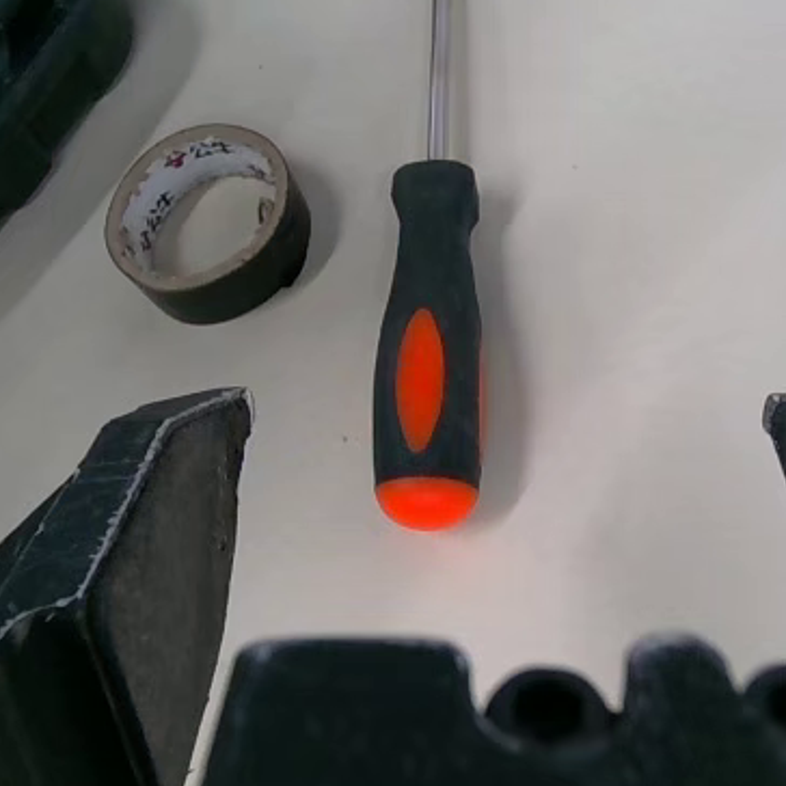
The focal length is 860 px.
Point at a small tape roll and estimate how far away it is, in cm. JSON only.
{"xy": [195, 158], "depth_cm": 22.9}
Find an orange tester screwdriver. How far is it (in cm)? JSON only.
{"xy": [430, 333], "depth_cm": 19.1}
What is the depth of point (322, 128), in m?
0.239
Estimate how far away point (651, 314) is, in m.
0.204
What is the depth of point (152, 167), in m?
0.226
